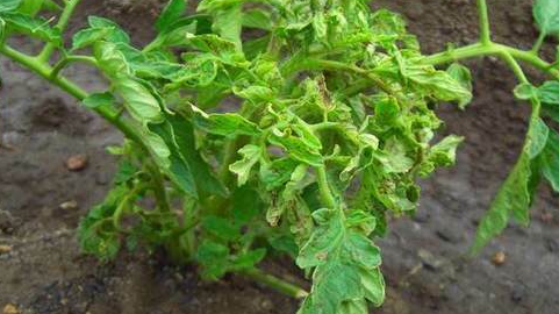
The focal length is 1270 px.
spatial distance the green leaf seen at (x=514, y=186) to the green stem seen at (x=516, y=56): 71 mm.
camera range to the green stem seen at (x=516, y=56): 693 mm.
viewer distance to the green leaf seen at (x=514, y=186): 696 mm.
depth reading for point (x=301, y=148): 577 mm.
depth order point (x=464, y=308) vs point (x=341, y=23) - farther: Point (x=464, y=308).
